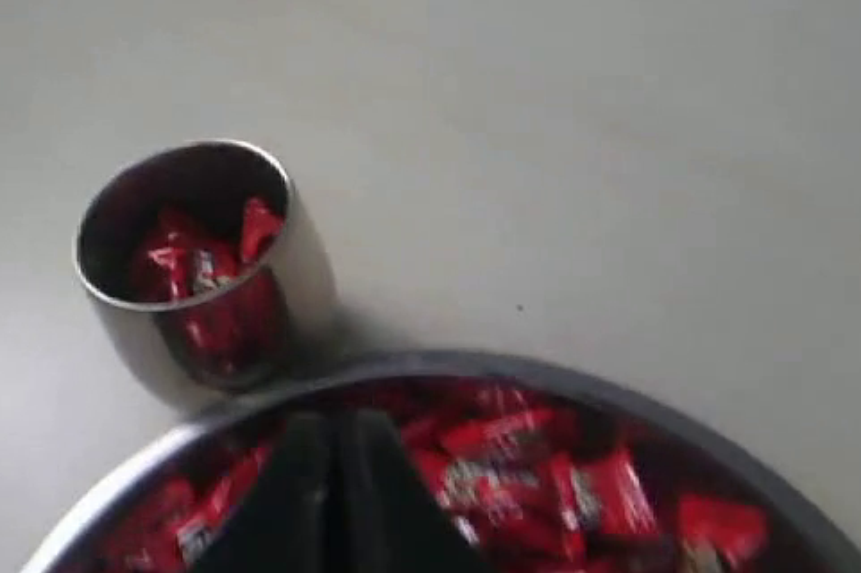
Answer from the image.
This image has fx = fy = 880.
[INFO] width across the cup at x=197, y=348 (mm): 66
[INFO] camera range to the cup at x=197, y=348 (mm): 252
